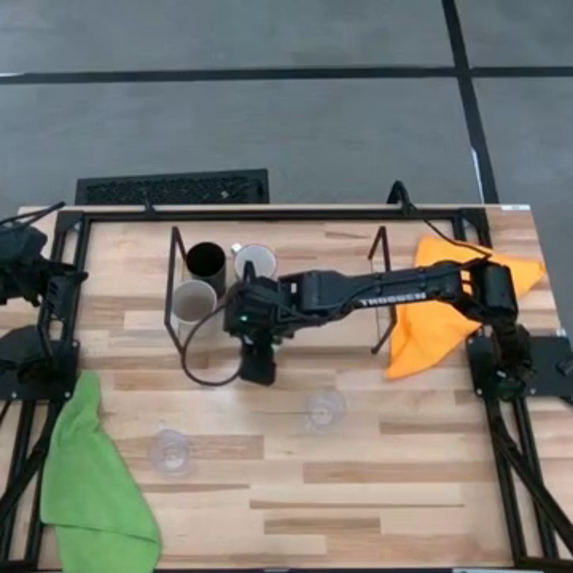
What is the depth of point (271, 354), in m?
0.88
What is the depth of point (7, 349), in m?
0.89
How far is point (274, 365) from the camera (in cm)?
85.8
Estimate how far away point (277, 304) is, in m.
0.76
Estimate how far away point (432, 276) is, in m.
0.69
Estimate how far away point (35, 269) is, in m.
0.74
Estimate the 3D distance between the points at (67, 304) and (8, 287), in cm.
8.4
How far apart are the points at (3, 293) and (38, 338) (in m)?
0.23
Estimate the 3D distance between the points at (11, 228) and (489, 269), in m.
0.69
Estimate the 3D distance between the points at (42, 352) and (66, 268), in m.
0.18
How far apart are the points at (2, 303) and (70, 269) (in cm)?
13.7
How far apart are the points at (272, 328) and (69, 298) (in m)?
0.31
